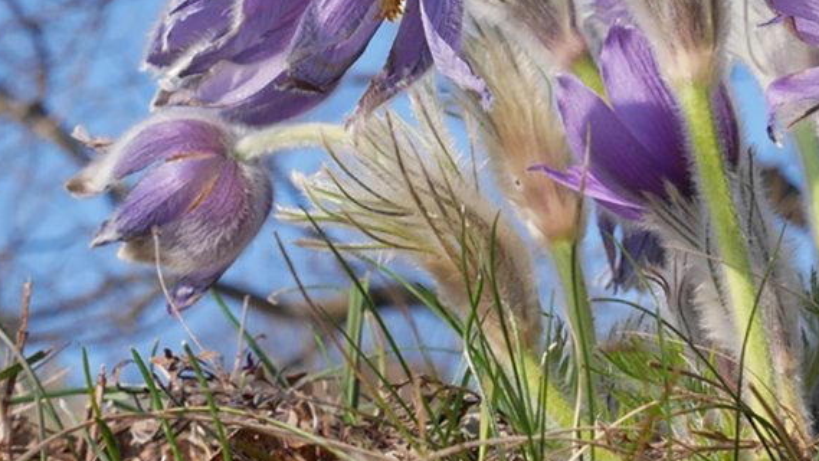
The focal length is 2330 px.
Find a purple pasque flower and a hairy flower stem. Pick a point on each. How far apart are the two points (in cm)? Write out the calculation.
Purple pasque flower: at (301, 5), depth: about 44.7 cm
Hairy flower stem: at (736, 268), depth: about 43.4 cm
Difference across the image: about 9.6 cm
Depth difference = 44.7 - 43.4 = 1.3 cm
Straight-line distance = sqrt(difference across the image^2 + depth difference^2) = sqrt(9.6^2 + 1.3^2) = 9.7 cm
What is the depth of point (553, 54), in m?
0.465
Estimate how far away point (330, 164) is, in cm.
48.3
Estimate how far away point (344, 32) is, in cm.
42.4
